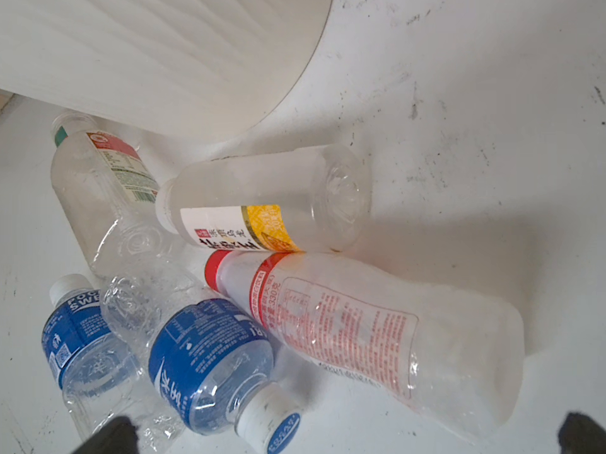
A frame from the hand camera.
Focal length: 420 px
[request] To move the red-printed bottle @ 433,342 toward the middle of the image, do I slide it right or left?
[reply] left
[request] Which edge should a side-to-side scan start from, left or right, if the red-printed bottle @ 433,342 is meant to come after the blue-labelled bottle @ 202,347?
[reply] left
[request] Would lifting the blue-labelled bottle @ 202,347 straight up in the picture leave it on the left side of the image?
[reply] yes
